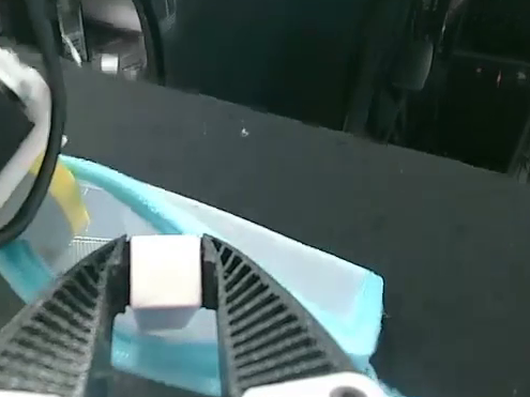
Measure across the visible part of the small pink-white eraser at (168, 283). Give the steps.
True size ≈ 1.7 cm
Edges: (130, 283), (200, 283)
Apparent size = 200 − 130 = 70 px
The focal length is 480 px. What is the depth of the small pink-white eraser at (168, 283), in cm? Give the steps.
Depth = focal length × true size ÷ apparent size = 480 × 1.7 ÷ 70 = 11.7 cm
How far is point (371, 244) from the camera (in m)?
0.33
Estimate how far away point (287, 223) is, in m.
0.34
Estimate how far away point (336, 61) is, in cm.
66.2
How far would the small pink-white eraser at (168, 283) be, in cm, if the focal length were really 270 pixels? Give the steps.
Depth = focal length × true size ÷ apparent size = 270 × 1.7 ÷ 70 = 6.6 cm
